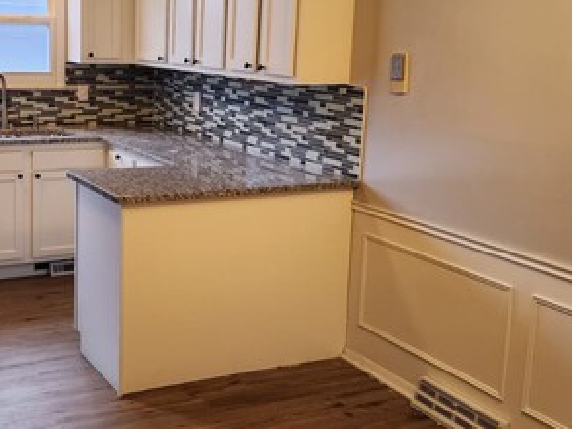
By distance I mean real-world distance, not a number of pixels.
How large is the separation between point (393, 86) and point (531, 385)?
134 centimetres

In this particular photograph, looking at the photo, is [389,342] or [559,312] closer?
[559,312]

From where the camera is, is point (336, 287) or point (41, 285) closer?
point (336, 287)

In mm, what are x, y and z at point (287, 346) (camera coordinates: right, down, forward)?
(0, 621, 4001)

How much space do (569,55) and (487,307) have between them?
1015mm

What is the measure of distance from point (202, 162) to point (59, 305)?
1190 millimetres

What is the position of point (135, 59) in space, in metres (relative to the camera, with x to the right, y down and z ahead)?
(-0.99, -1.03, 5.35)

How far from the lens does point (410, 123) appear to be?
364cm

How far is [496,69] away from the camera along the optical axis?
322 centimetres

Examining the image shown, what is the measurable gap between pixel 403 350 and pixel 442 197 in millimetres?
746

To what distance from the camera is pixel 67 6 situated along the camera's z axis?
5.37 m

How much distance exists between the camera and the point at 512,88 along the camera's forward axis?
10.4 ft

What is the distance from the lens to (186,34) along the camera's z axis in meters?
4.63

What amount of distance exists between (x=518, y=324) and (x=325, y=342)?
1.11m

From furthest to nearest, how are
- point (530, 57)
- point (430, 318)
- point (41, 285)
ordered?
point (41, 285) > point (430, 318) > point (530, 57)

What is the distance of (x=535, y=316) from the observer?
3193 mm

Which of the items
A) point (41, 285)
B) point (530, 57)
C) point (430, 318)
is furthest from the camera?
point (41, 285)

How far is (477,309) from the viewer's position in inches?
135

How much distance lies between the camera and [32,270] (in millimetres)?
5134

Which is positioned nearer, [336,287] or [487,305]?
[487,305]

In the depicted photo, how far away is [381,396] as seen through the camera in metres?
3.77

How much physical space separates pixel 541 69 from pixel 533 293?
0.81 metres

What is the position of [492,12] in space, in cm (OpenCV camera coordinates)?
(76, -76, 322)
